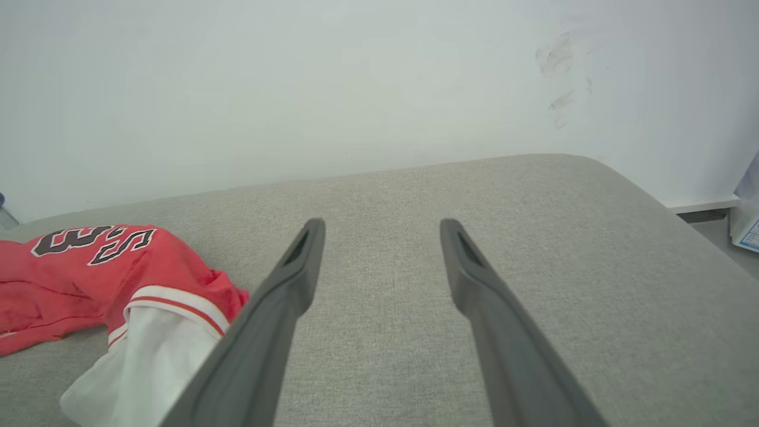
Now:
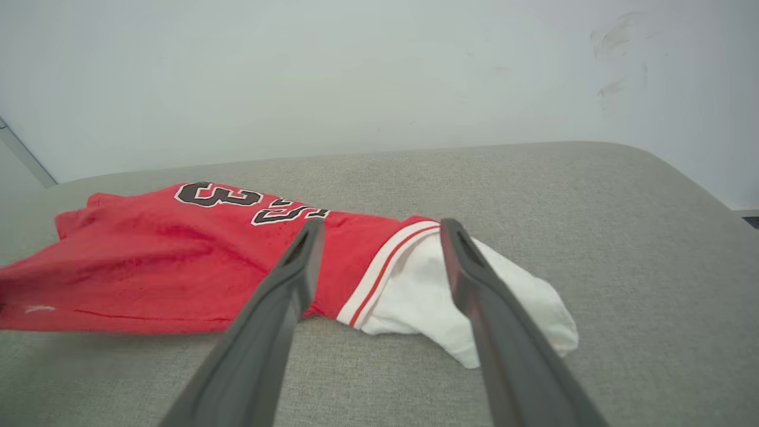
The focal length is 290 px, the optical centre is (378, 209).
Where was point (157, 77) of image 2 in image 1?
[118, 112]
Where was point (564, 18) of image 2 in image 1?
[510, 39]
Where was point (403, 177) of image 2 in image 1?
[364, 201]
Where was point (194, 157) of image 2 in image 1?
[161, 189]
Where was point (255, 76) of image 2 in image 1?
[218, 107]
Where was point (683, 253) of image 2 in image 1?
[624, 260]
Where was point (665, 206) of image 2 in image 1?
[608, 214]
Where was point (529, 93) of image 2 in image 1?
[485, 110]
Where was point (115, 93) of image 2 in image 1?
[75, 129]
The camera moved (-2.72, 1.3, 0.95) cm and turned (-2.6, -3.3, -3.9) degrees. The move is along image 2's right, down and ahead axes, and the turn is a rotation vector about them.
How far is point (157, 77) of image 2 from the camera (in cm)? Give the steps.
Same point in image 1: (118, 112)
Lens distortion: too large to triangulate
Depth by eye ≈ 57.6 cm
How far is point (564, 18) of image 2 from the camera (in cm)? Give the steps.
Same point in image 1: (510, 39)
Lens distortion: too large to triangulate
Depth by eye ≈ 46.0 cm
